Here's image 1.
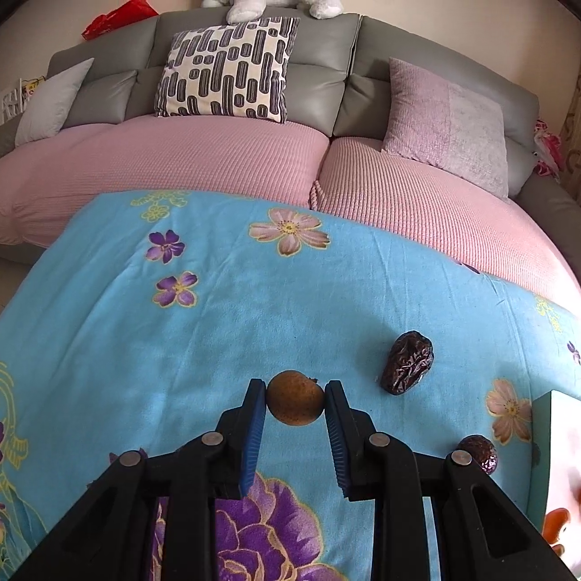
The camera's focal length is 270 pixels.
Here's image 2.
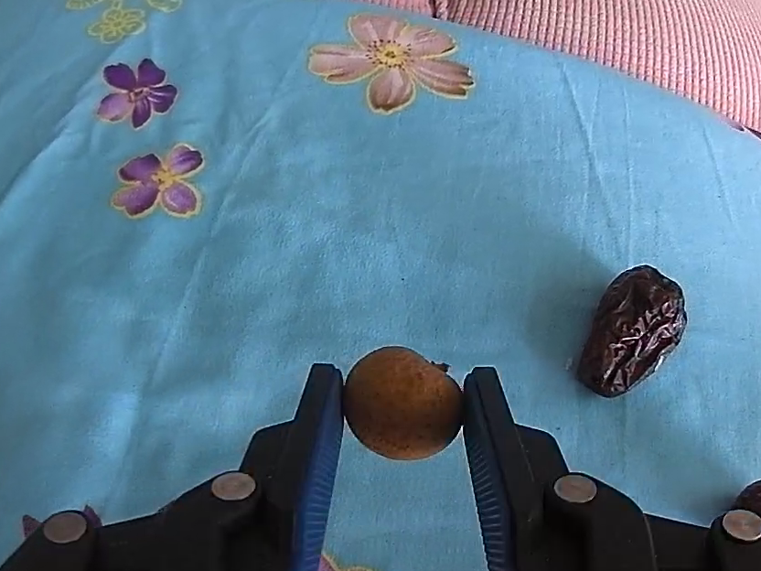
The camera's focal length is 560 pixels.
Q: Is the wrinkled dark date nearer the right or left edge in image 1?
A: right
